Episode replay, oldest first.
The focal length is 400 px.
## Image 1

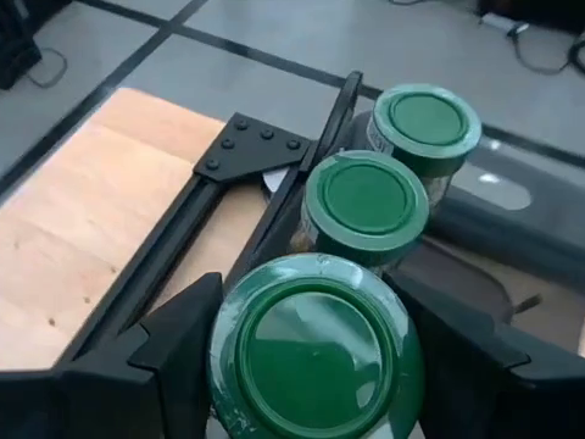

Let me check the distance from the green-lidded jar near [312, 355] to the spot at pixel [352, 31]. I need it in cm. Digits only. 196.0
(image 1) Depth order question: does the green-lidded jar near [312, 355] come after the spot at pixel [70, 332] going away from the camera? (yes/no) no
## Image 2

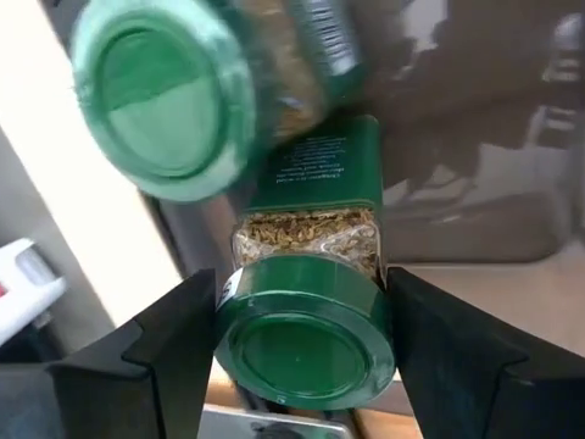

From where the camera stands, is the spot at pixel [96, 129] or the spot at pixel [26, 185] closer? spot at pixel [96, 129]
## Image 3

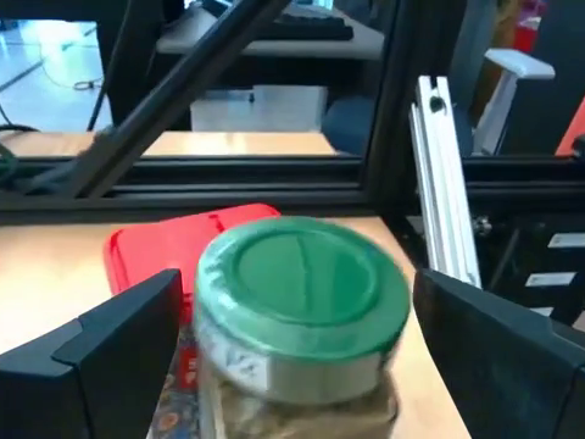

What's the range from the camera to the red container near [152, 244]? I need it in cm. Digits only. 12.7
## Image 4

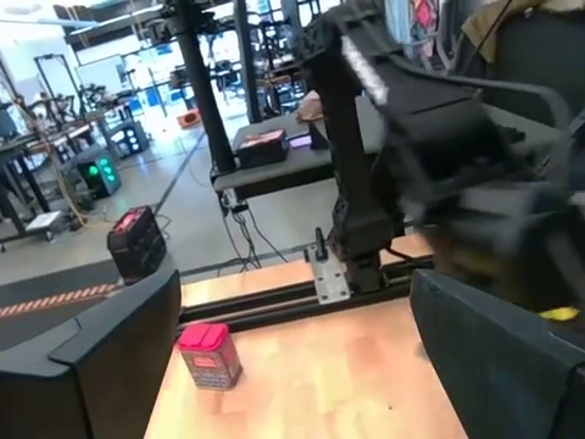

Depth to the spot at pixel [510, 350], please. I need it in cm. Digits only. 7.5
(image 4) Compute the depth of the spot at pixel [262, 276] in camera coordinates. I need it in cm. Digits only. 77.2
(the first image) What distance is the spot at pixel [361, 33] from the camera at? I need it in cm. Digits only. 180.3
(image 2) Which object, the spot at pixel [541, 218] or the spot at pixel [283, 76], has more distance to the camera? spot at pixel [541, 218]
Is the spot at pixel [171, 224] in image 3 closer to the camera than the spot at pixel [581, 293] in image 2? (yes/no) yes
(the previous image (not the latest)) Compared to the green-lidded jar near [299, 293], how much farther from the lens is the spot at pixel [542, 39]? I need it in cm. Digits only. 197.1
